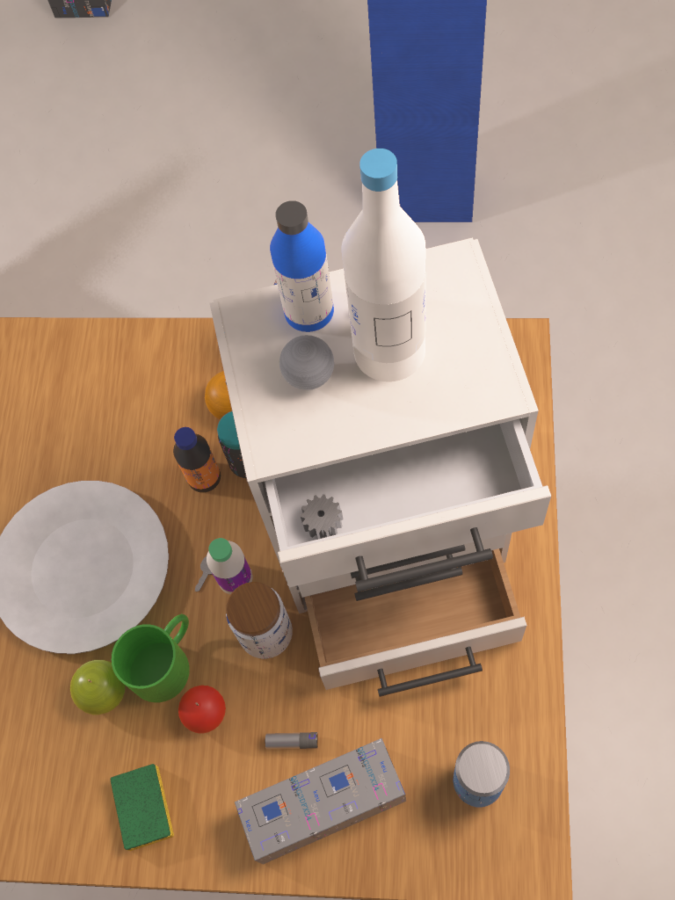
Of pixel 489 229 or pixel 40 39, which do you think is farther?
pixel 40 39

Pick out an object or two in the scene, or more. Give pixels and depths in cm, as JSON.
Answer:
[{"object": "mug", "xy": [152, 660], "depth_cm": 150.0}, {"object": "battery", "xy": [291, 740], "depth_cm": 142.3}]

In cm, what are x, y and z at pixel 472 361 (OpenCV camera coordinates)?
(14.2, -9.3, 111.4)

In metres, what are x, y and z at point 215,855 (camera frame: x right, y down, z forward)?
(-0.159, 0.530, 1.389)

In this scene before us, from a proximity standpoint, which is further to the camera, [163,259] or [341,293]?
[163,259]

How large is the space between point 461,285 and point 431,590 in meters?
0.514

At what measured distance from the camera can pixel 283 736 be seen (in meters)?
1.427

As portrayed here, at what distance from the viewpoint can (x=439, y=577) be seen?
1.365 m

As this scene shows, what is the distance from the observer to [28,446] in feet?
5.450

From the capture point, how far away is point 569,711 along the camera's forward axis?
2.184m

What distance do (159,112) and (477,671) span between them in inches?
81.57

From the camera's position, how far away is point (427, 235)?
2.701 meters

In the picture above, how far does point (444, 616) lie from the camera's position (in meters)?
1.487

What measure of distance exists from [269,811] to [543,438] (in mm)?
672

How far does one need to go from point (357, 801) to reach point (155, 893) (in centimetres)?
96.3

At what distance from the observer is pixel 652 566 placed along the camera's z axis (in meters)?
2.298

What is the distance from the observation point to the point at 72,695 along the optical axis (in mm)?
1439

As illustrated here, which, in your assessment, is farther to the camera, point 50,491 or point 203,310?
point 203,310
